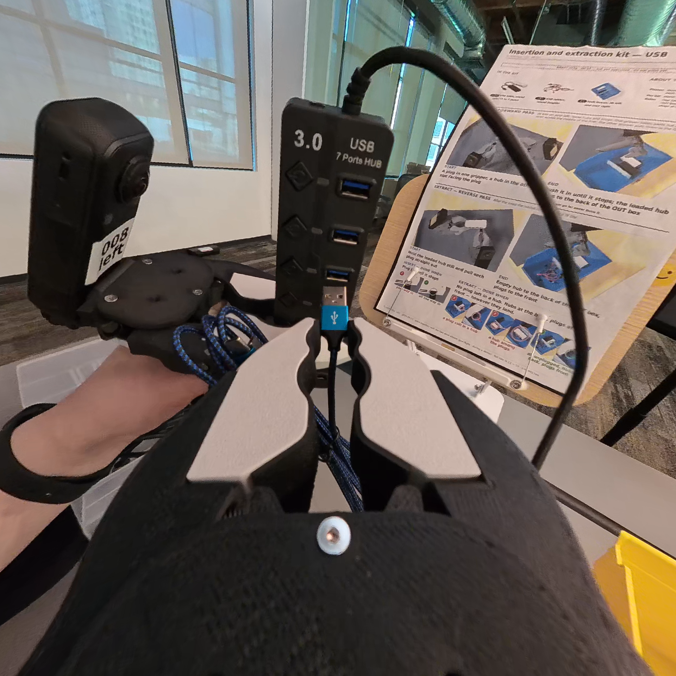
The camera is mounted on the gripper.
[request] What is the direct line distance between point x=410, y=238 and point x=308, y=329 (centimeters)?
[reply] 37.2 centimeters
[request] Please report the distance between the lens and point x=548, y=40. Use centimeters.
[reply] 453.7 centimeters
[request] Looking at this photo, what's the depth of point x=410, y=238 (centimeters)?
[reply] 43.5 centimeters
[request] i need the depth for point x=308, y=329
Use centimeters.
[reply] 11.7 centimeters
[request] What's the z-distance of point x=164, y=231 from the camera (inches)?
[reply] 102.4 inches
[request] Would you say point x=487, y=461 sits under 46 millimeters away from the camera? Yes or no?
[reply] no
